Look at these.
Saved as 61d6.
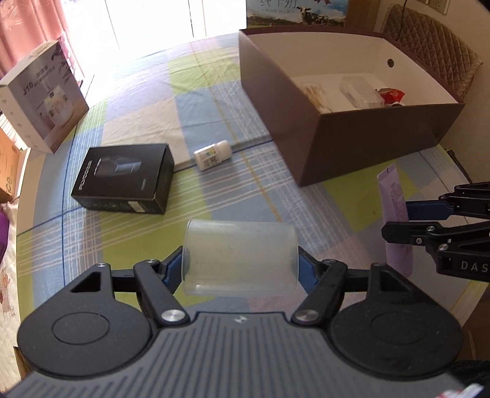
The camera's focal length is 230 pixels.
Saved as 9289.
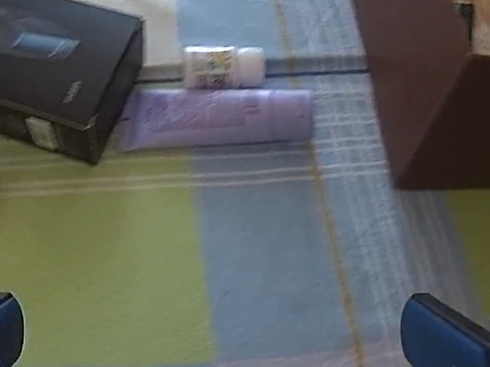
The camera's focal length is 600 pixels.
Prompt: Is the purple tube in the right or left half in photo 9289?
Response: Left.

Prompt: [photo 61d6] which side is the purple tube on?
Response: Right.

